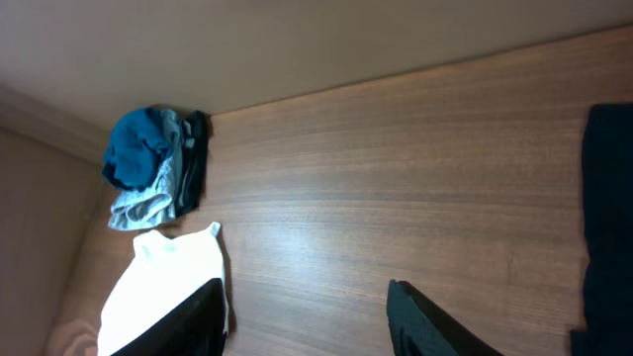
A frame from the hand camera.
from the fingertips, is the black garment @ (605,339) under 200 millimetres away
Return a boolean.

False

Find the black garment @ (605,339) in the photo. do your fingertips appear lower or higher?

Higher

